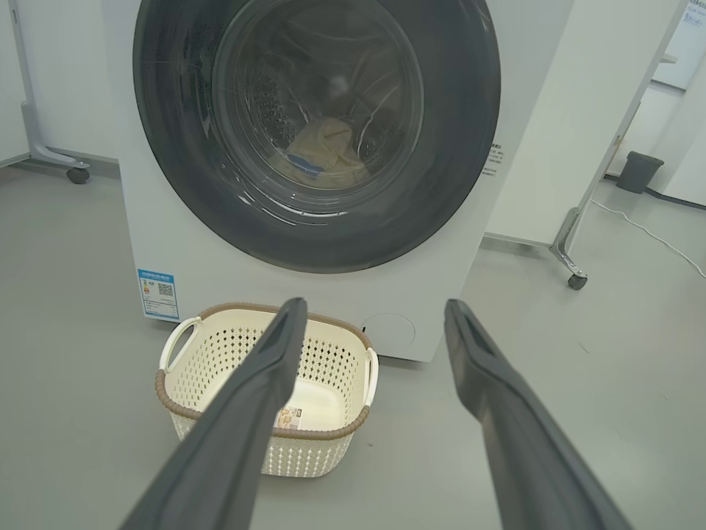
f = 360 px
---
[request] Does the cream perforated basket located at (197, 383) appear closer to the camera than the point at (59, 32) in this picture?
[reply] Yep
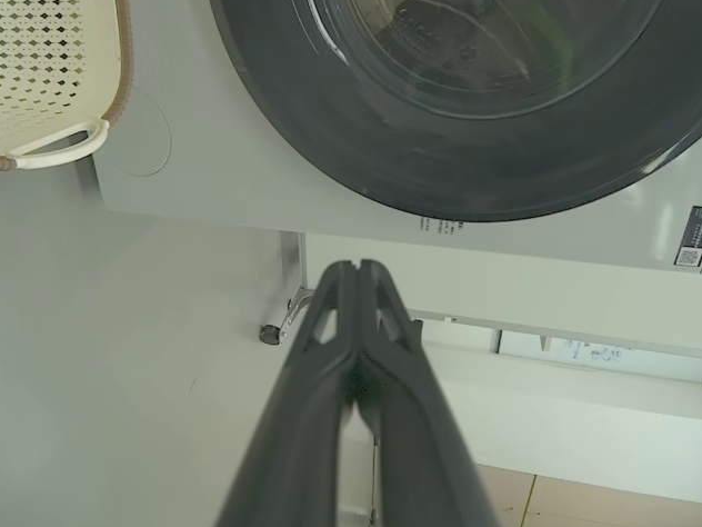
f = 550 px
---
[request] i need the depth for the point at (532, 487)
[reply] ~162.8 inches
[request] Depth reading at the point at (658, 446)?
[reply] ~143.4 inches
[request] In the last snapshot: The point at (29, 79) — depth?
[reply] ~18.7 inches
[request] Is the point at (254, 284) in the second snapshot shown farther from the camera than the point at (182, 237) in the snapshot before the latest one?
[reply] Yep
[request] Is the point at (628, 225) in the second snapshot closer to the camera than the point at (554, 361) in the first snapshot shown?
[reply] Yep
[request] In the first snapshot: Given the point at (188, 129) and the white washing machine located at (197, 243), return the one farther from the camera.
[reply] The white washing machine located at (197, 243)
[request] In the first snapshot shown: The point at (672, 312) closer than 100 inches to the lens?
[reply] Yep
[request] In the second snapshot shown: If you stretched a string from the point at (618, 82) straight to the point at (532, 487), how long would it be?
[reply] ~166.5 inches
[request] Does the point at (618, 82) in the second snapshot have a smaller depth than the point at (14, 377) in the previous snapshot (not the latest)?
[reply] Yep
